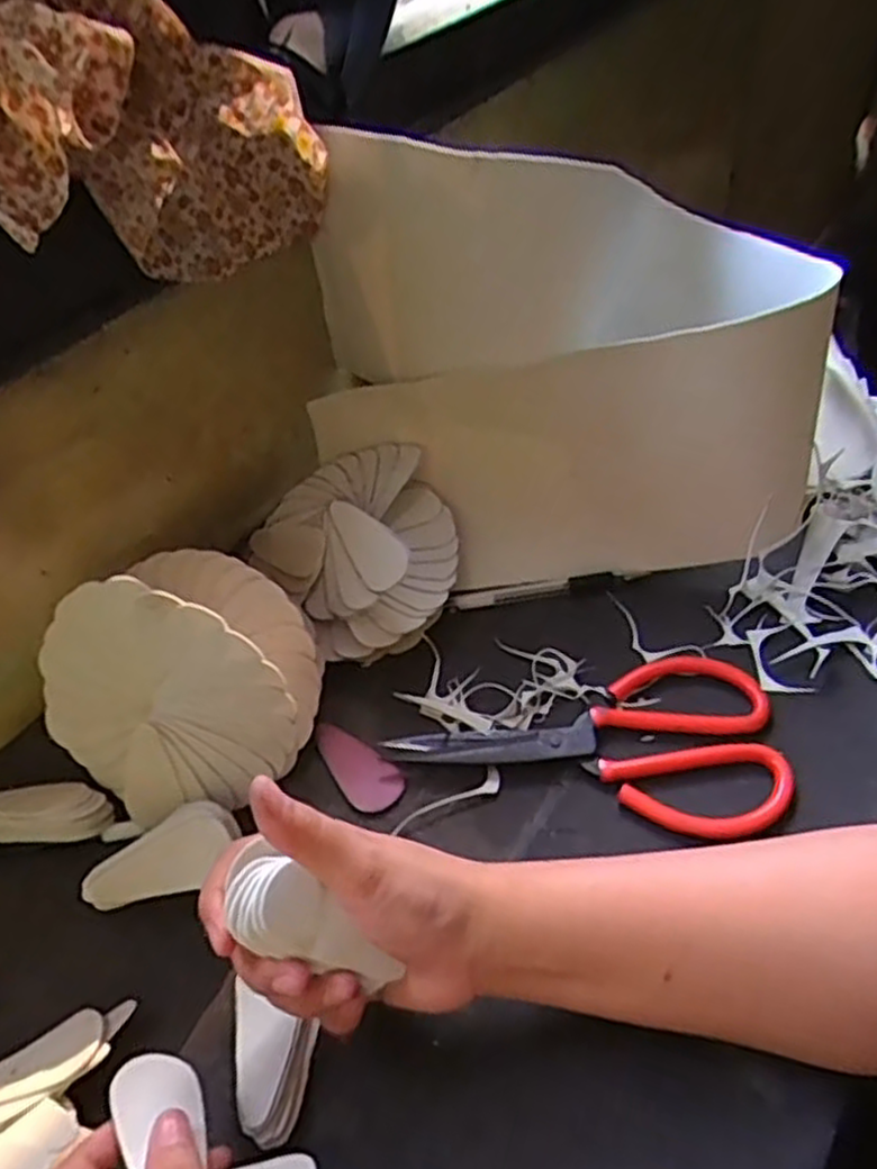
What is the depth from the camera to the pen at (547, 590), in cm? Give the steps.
Opposite edges: (448, 601), (644, 577)
Actual size across the line of sight ~ 12.6 cm
Apparent size = sqrt((644 - 448)**2 + (601 - 577)**2) = 197 px
Focal length ~ 820 px
Distance from the camera = focal length * actual size / apparent size = 820 * 12.6 / 197 = 52.4 cm
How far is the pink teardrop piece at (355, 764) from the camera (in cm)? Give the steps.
Opposite edges: (316, 731), (399, 800)
Actual size across the line of sight ~ 6.0 cm
Apparent size = sqrt((399 - 316)**2 + (800 - 731)**2) = 108 px
Distance from the camera = focal length * actual size / apparent size = 820 * 6.0 / 108 = 45.6 cm
